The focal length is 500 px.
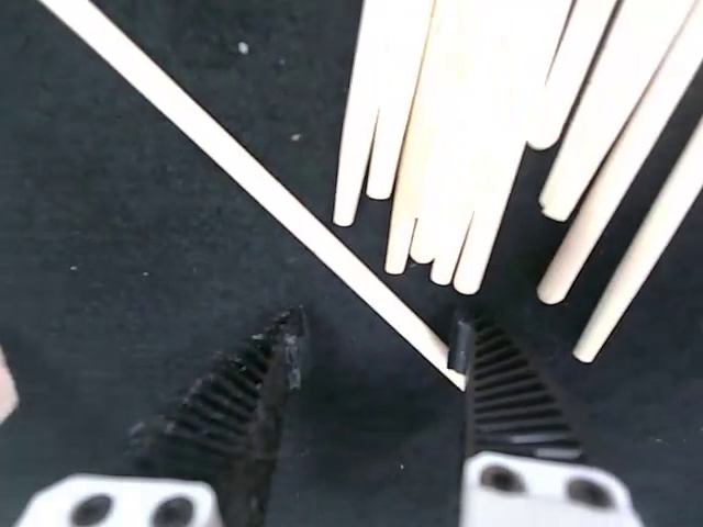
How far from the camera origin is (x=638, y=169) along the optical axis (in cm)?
10.3

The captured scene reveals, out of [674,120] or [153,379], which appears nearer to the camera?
[674,120]

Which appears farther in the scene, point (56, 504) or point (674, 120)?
point (674, 120)

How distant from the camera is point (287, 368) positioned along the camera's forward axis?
11.6 centimetres

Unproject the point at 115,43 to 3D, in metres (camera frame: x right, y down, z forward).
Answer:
(-0.045, -0.042, 0.099)

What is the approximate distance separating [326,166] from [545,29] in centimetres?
4.9

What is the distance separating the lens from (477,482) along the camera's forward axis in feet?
0.245

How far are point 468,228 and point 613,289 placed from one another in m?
0.037

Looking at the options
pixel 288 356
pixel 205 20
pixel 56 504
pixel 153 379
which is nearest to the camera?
pixel 56 504

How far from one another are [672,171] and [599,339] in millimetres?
41

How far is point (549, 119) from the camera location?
9.8 centimetres

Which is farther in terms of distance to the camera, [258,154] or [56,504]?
[258,154]

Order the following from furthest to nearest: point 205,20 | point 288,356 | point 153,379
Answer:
point 153,379, point 288,356, point 205,20

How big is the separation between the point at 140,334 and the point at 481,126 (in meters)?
0.100

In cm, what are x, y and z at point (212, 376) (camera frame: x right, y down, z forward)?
(-2.7, 2.4, 10.1)

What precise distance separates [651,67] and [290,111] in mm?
69

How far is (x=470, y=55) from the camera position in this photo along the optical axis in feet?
0.305

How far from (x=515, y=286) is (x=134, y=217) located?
91 mm

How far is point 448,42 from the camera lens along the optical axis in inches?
3.64

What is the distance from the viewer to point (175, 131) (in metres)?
0.107

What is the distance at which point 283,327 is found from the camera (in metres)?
0.118

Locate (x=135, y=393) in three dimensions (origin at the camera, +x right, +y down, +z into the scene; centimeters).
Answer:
(-6.0, 4.0, 14.5)

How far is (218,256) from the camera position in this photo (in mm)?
121
